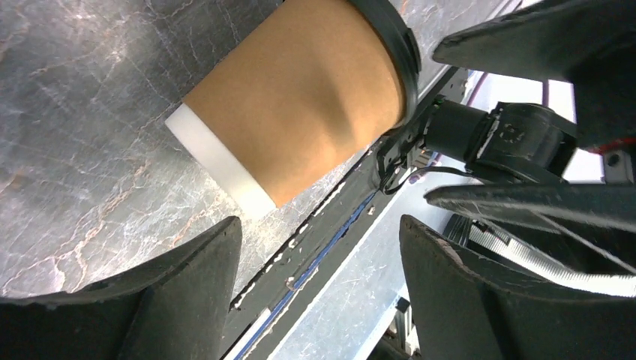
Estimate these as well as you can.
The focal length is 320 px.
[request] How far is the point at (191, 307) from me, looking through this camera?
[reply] 9.1 cm.
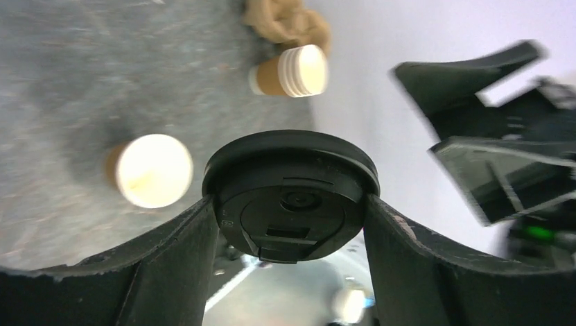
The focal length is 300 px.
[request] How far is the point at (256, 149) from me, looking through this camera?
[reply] 12.5 cm.
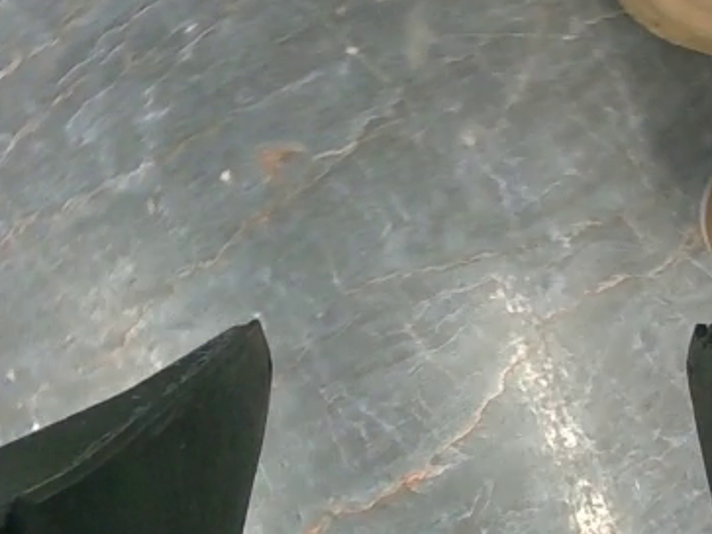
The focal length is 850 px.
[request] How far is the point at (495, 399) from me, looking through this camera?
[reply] 36.3 cm.
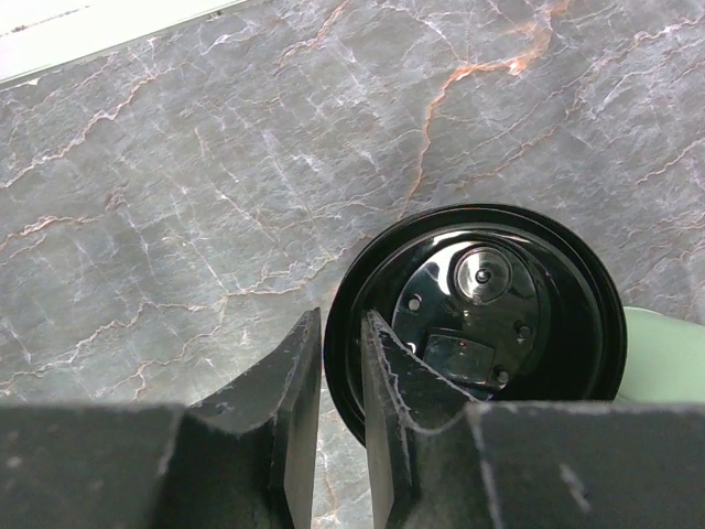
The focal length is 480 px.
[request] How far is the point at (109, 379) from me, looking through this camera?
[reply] 22.4 cm.
